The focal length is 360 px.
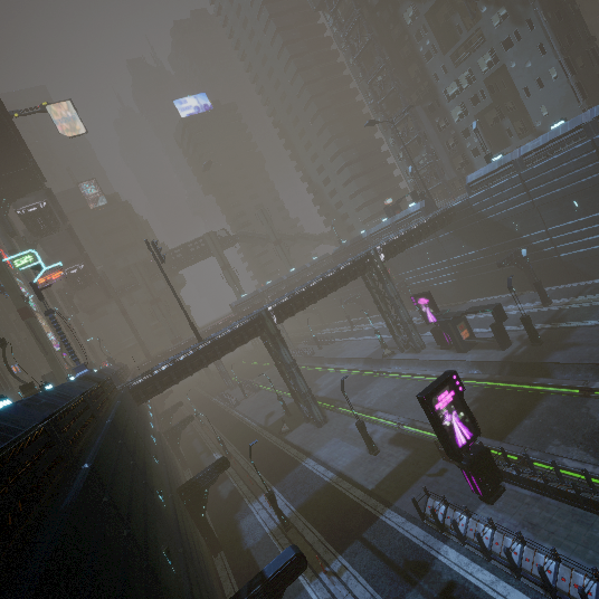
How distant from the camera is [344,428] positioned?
30556 millimetres

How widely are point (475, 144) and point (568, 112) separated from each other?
11186 millimetres

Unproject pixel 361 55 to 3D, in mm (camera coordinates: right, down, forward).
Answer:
(9782, -38951, 57989)

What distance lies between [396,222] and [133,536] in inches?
1953

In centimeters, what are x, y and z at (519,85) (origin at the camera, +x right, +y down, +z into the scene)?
(2631, -2573, 4486)

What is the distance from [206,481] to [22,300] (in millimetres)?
23366

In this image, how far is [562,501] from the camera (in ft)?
50.9

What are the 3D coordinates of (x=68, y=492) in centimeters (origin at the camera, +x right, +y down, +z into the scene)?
(-454, 380, 675)

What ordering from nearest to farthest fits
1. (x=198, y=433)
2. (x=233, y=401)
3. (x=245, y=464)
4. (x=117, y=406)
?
1. (x=117, y=406)
2. (x=245, y=464)
3. (x=198, y=433)
4. (x=233, y=401)

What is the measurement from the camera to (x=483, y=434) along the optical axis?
77.3 ft

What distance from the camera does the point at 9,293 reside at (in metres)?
30.1

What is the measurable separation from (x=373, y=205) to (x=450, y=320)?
47.8 metres

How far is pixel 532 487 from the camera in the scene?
54.3ft

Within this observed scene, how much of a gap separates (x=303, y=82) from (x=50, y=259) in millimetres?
58029

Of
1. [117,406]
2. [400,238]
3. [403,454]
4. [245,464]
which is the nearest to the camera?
[117,406]

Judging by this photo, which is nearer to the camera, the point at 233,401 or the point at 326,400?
the point at 326,400

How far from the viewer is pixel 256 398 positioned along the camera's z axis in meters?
52.0

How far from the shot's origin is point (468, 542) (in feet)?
50.9

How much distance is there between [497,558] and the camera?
14.4m

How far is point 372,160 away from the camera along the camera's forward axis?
77077 millimetres

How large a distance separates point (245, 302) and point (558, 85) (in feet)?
172

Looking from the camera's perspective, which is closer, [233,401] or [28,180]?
[28,180]

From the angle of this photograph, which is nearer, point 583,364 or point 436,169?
point 583,364
